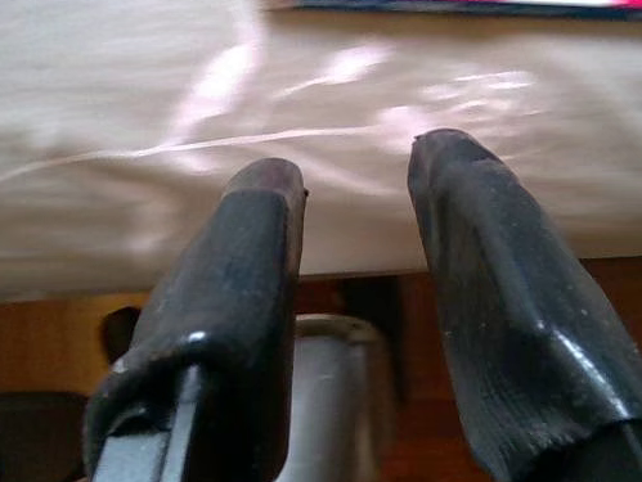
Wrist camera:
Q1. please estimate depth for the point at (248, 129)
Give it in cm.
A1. 23.4 cm

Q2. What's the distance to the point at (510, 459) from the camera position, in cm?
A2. 6.5 cm

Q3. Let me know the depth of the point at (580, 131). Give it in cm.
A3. 20.8 cm

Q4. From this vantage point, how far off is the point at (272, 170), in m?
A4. 0.087 m

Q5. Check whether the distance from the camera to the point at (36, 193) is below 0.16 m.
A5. No

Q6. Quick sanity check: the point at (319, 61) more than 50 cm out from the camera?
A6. No

